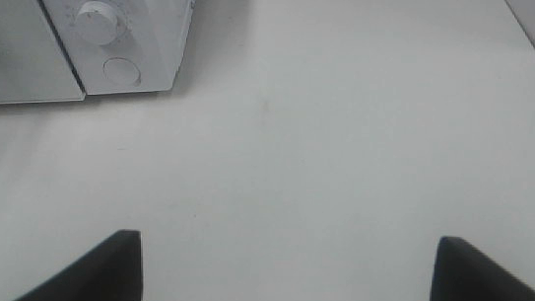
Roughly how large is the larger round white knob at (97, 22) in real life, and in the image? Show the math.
Real span ≈ 3.9 cm
Opposite edges: (97, 1), (97, 44)
Apparent span = 44 − 1 = 43 px
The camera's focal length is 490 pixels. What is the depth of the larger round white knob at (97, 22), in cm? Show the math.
Depth = focal length × real span / apparent span = 490 × 3.9 / 43 = 44.4 cm
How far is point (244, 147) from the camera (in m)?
0.481
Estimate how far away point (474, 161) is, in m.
0.449
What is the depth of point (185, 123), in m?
0.511
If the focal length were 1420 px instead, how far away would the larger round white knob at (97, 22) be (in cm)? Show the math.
Depth = focal length × real span / apparent span = 1420 × 3.9 / 43 = 128.8 cm
